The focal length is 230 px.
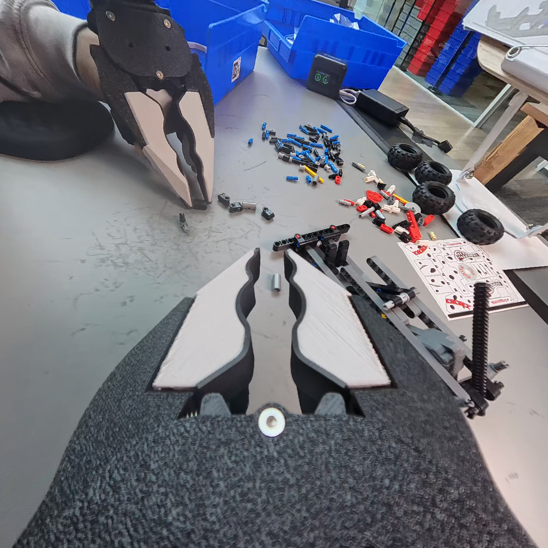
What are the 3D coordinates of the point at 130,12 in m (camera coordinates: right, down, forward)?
(-0.116, -0.211, 0.185)

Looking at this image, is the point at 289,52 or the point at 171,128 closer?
the point at 171,128

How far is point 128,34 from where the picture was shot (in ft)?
0.61

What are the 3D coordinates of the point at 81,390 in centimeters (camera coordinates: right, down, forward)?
(-12.1, 7.4, 14.5)

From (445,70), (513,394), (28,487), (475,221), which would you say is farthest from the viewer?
(445,70)

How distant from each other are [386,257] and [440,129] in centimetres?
343.2

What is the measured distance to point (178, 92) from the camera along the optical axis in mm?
223

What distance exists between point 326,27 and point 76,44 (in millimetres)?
489

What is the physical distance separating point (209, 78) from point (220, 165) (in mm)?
136

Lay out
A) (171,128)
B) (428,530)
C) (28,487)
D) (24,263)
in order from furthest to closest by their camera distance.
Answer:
(171,128) → (24,263) → (28,487) → (428,530)

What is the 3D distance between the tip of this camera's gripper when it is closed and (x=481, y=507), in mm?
130

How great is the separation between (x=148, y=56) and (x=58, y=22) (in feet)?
0.31

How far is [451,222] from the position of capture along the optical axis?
340mm

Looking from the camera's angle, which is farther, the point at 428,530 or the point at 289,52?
the point at 289,52

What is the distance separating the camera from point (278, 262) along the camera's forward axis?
23.6 centimetres

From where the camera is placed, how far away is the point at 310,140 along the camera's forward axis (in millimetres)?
392

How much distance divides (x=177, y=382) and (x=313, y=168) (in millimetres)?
343

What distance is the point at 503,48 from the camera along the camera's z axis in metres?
0.29

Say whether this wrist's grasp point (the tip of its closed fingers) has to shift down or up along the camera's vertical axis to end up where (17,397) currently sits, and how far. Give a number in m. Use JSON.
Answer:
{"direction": "down", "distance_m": 0.088}

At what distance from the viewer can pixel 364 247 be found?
276 millimetres

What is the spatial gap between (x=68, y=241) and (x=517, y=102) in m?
0.54

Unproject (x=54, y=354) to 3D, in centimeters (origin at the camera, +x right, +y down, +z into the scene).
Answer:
(-14.5, 5.3, 15.2)

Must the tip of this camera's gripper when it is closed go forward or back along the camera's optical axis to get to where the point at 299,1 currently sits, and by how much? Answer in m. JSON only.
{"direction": "forward", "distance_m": 0.419}

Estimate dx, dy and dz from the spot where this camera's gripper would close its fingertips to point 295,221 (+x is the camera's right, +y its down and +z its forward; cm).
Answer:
(2.6, -4.9, 12.2)

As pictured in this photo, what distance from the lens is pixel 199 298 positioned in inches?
3.71

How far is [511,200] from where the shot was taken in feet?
6.77

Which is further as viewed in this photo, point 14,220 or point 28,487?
point 14,220
